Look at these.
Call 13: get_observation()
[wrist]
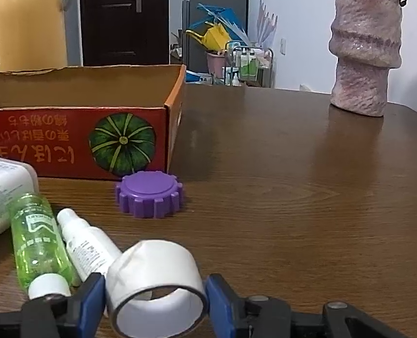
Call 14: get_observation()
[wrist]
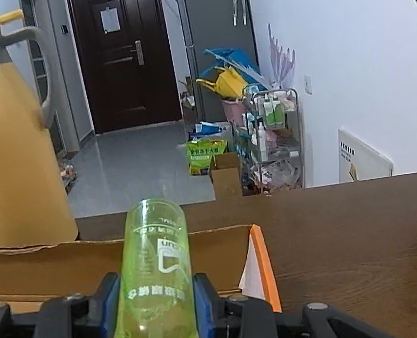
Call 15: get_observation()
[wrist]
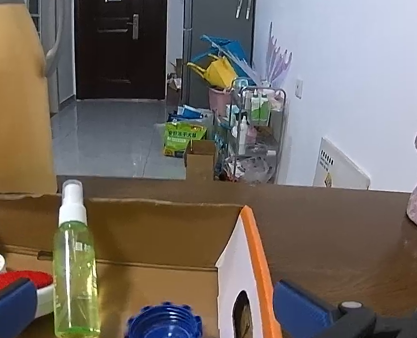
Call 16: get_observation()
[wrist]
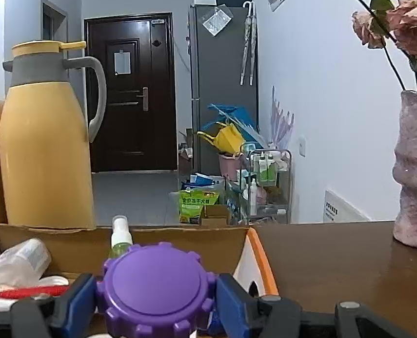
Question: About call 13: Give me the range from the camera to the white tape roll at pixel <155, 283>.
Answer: Approx. 4.8 in

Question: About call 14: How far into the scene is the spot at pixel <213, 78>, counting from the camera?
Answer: Approx. 107.0 in

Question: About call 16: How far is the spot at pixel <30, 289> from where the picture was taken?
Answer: Approx. 11.1 in

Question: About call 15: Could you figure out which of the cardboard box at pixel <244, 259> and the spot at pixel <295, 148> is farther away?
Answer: The spot at pixel <295, 148>

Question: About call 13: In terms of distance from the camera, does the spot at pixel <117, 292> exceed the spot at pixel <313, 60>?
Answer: No

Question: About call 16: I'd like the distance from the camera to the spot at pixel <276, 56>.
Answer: Approx. 92.0 in

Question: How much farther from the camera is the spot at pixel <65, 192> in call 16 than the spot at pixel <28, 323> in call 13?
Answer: 16.2 in

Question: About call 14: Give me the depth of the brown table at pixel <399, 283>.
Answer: Approx. 11.9 in

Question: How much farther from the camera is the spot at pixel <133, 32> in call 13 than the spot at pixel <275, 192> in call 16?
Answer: 94.6 in

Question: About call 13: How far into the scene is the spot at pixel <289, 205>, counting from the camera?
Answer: Approx. 12.1 in

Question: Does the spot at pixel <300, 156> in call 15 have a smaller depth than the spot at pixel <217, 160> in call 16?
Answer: Yes

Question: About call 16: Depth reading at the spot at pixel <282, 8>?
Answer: Approx. 81.7 in

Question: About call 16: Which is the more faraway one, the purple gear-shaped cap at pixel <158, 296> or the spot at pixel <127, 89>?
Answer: The spot at pixel <127, 89>

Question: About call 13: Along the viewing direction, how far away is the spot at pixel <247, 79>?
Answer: Approx. 80.7 in

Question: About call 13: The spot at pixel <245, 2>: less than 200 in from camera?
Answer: Yes

